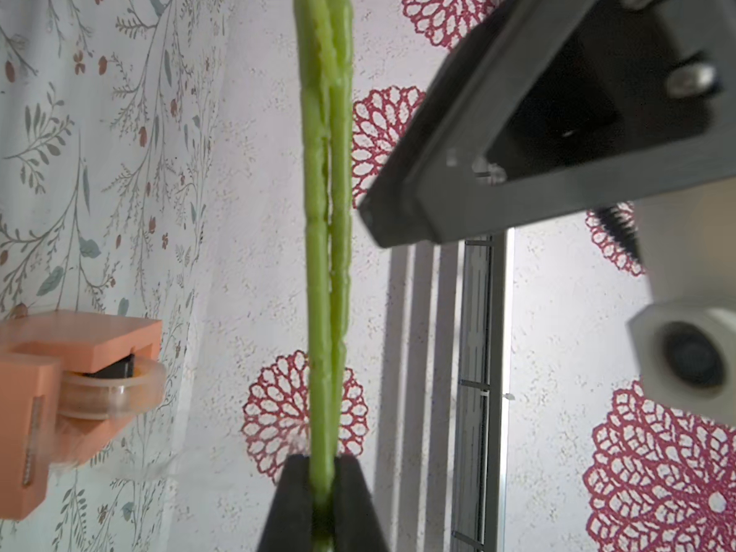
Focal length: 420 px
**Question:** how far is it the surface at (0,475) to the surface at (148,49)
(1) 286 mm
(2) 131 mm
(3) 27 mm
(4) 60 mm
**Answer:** (1)

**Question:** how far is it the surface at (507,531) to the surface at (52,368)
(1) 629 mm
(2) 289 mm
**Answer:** (1)

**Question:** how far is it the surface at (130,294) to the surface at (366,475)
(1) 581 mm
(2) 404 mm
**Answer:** (2)

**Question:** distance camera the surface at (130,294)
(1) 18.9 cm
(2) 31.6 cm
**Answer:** (2)

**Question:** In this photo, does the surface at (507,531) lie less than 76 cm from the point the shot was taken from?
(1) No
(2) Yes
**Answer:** (2)

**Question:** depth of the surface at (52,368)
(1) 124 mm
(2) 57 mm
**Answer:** (1)

